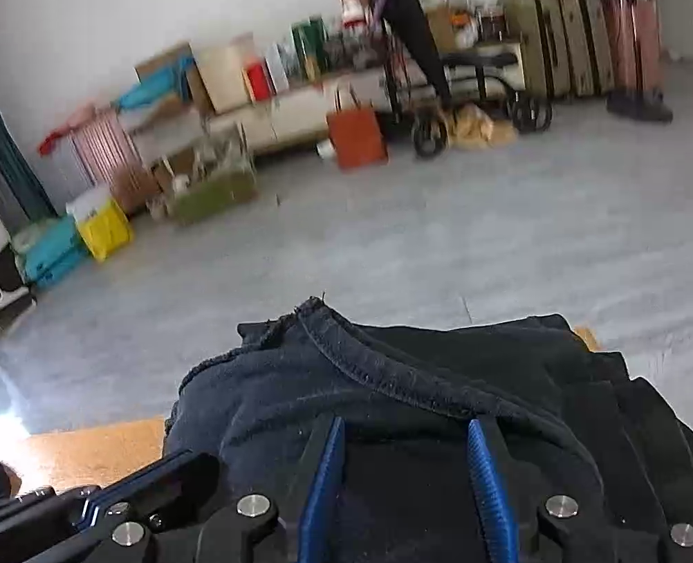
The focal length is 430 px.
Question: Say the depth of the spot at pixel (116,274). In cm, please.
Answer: Approx. 181.0 centimetres.

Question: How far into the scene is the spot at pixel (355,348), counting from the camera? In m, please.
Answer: Approx. 0.141 metres.

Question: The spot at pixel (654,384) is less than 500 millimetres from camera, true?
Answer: No.

